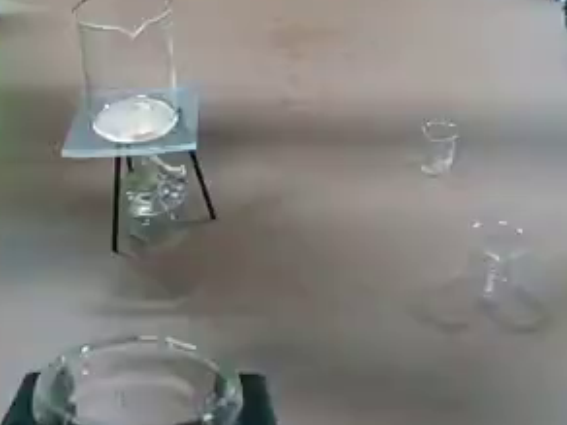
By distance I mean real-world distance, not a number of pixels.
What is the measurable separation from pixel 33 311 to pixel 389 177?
41.3cm

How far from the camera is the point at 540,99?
996mm

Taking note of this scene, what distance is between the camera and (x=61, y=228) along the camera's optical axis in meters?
0.79

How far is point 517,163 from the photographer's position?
2.903 ft

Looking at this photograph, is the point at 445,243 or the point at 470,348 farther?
the point at 445,243

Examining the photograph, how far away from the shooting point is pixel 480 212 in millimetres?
816

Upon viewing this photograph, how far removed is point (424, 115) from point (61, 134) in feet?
1.52

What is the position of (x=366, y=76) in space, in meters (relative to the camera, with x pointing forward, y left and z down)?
(1.047, -0.112, -0.189)

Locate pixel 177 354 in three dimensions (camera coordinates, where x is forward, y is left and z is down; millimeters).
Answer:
(156, 22, 29)

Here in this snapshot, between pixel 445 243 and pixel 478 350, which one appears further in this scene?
pixel 445 243

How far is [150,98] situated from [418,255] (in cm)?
30.4

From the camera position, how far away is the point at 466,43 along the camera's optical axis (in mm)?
1123

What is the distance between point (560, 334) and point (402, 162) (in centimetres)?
27.7

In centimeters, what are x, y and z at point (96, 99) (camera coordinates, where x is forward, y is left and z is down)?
(70.1, 18.0, -10.8)

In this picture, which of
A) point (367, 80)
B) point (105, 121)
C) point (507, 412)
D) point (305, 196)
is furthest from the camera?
point (367, 80)

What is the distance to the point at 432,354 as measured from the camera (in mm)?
670

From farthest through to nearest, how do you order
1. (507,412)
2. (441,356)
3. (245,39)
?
1. (245,39)
2. (441,356)
3. (507,412)

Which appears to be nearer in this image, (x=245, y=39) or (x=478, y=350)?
(x=478, y=350)

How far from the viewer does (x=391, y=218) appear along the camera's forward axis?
810 millimetres

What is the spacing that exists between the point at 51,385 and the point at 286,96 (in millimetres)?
887

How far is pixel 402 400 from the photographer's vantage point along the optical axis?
632mm

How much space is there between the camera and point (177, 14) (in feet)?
4.02

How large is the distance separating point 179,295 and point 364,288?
173 mm
